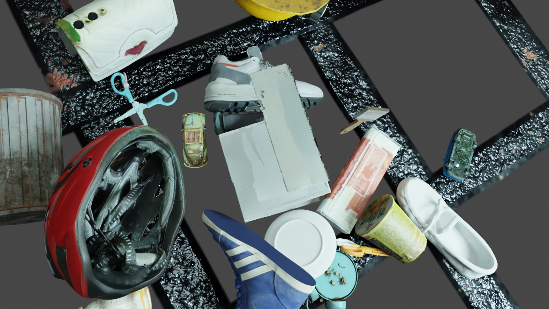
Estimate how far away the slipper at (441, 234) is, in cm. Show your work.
Edges: (401, 181), (489, 275)
Real size across the view ≈ 25.8 cm
Size in the image = √((489 − 401)² + (275 − 181)²) = 129 px
Focal length ≈ 390 px
Distance = focal length × real size ÷ size in the image = 390 × 25.8 ÷ 129 = 78.0 cm
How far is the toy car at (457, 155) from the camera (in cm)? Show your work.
Edges: (466, 129), (452, 180)
Real size across the view ≈ 11.4 cm
Size in the image = √((466 − 452)² + (180 − 129)²) = 53 px
Distance = focal length × real size ÷ size in the image = 390 × 11.4 ÷ 53 = 83.9 cm
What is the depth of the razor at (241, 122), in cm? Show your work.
Edges: (214, 127), (262, 112)
Real size across the view ≈ 9.9 cm
Size in the image = √((262 − 214)² + (127 − 112)²) = 50 px
Distance = focal length × real size ÷ size in the image = 390 × 9.9 ÷ 50 = 77.2 cm
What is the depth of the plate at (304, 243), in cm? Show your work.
Edges: (276, 217), (332, 261)
Real size across the view ≈ 13.0 cm
Size in the image = √((332 − 276)² + (261 − 217)²) = 71 px
Distance = focal length × real size ÷ size in the image = 390 × 13.0 ÷ 71 = 71.4 cm
